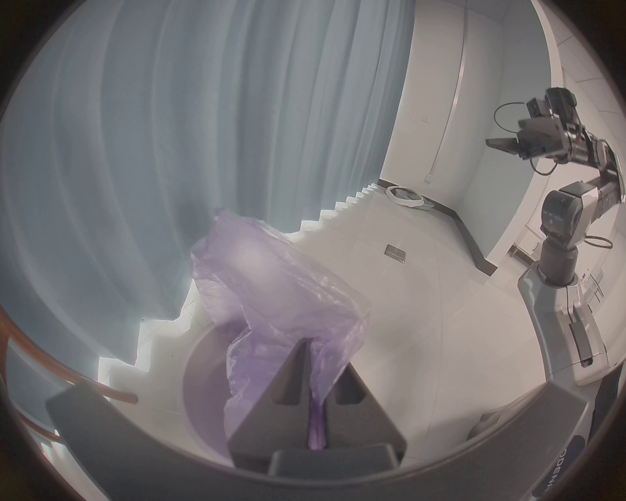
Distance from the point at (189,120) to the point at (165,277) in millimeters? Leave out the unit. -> 363
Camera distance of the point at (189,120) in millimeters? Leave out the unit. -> 229
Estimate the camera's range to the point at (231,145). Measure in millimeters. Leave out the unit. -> 401
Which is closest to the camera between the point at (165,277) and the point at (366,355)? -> point at (165,277)
